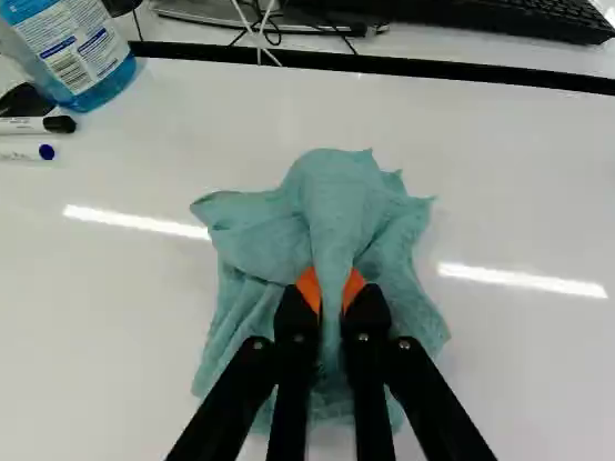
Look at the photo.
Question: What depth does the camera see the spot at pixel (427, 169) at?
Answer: 25.3 centimetres

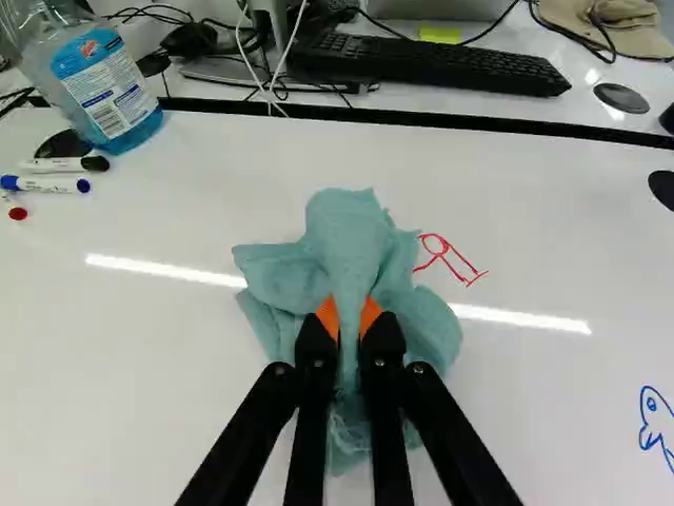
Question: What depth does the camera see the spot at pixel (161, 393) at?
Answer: 19.1 centimetres

